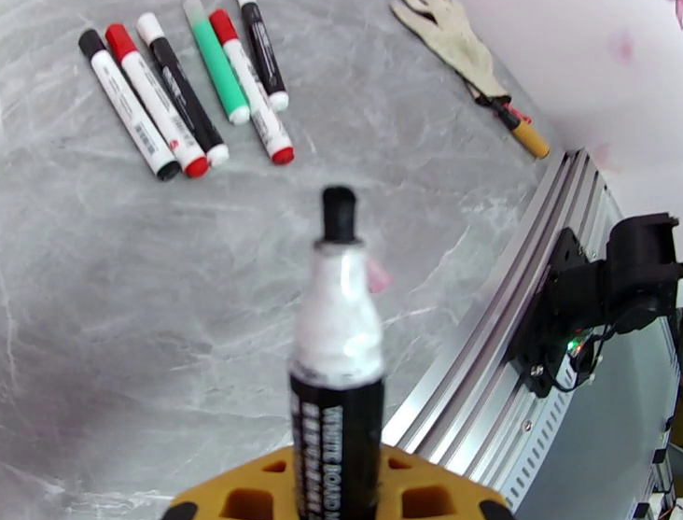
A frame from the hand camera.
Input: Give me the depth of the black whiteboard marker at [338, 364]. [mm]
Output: 51 millimeters
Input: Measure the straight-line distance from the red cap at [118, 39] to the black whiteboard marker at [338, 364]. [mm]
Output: 276 millimeters
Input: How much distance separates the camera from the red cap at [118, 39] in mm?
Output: 205 millimeters
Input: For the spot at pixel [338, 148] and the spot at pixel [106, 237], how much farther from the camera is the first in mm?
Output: 88 millimeters
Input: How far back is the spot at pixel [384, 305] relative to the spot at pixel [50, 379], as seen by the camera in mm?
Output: 106 millimeters
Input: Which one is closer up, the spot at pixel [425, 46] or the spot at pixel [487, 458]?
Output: the spot at pixel [487, 458]
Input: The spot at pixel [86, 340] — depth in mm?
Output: 173 millimeters
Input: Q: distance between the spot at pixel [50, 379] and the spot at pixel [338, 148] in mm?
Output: 245 millimeters
